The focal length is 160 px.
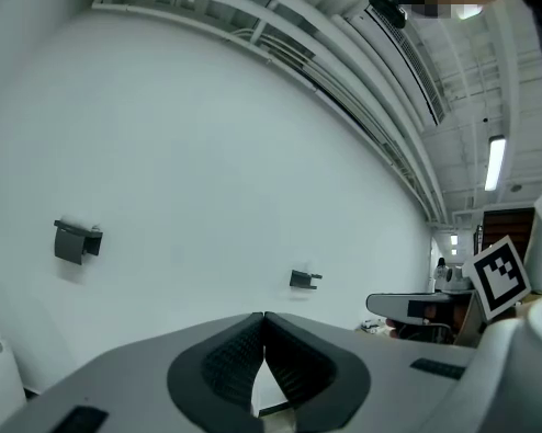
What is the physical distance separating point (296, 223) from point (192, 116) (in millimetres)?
818

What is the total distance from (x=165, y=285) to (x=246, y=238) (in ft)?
1.427

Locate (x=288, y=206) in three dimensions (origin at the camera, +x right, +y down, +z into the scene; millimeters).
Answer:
(100, -58, 972)

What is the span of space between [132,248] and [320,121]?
4.962ft

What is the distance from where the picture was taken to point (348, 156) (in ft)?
4.591

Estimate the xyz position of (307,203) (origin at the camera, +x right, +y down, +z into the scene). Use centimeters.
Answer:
(23.6, -8.6, 106.0)

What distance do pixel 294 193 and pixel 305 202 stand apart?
99 millimetres

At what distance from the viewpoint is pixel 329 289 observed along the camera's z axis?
109.7cm

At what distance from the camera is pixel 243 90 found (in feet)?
2.967

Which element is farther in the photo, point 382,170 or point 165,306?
point 382,170

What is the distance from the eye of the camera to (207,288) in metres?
0.687

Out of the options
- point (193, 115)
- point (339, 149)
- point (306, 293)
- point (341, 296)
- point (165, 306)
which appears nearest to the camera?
point (165, 306)

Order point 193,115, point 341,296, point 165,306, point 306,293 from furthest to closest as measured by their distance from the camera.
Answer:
point 341,296
point 306,293
point 193,115
point 165,306

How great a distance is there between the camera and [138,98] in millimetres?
589

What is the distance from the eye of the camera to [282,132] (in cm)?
102.1

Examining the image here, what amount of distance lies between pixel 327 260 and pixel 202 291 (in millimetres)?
829

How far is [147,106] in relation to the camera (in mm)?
613

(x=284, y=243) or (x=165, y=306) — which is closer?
(x=165, y=306)

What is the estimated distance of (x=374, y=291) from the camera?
4.706 ft

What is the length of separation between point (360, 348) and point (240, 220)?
77.9cm

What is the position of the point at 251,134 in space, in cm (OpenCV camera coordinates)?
(-10.5, -47.1, 90.0)

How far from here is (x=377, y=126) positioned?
1.451 metres
